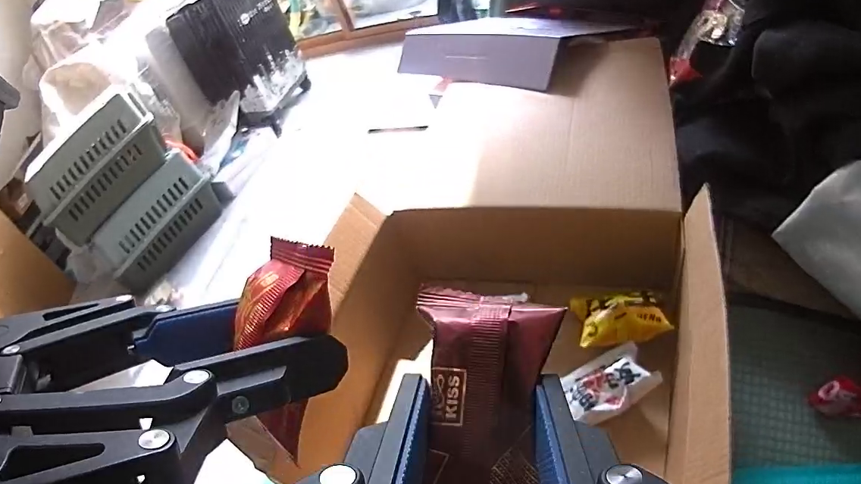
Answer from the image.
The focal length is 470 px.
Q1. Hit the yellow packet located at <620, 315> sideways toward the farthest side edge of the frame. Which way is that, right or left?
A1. left

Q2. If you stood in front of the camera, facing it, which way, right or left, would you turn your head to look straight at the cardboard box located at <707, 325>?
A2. left

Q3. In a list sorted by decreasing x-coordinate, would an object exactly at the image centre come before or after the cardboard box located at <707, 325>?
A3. after

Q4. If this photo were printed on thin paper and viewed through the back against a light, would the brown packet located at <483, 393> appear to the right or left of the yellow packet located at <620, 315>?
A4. right

